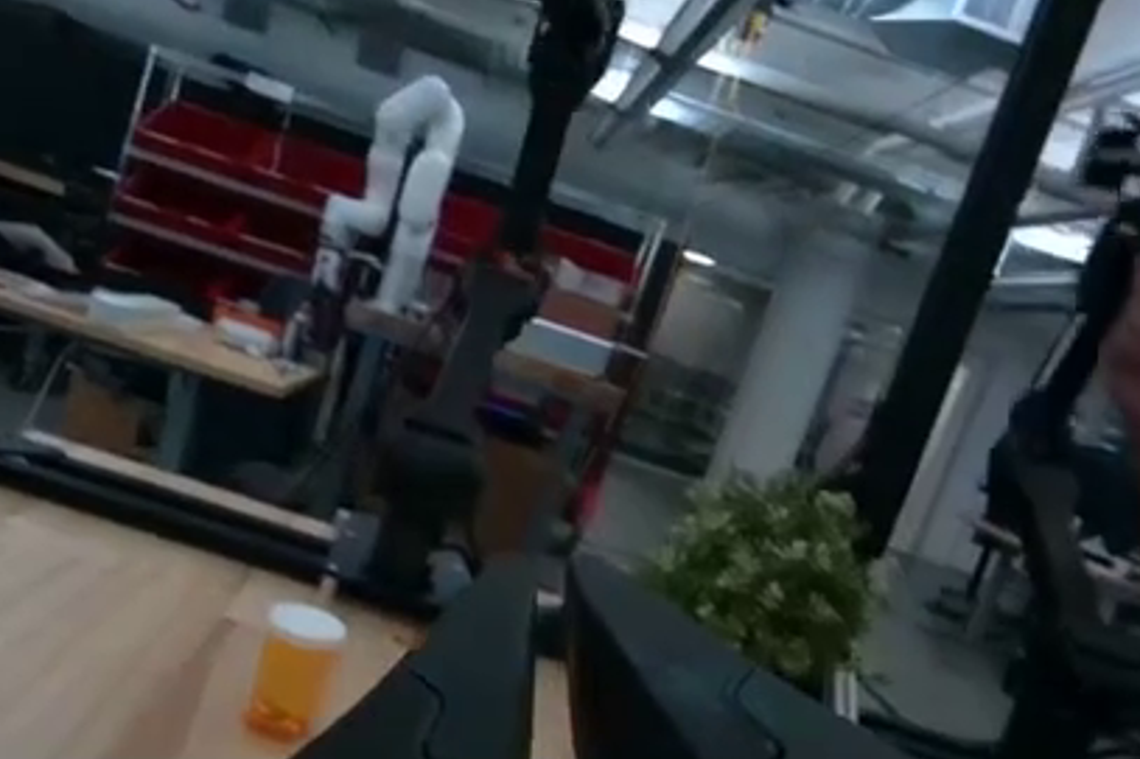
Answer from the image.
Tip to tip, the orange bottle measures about 7.6 cm.
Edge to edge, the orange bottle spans 4.0 cm.
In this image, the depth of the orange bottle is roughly 50.9 cm.
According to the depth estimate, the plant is 61.7 cm from the camera.
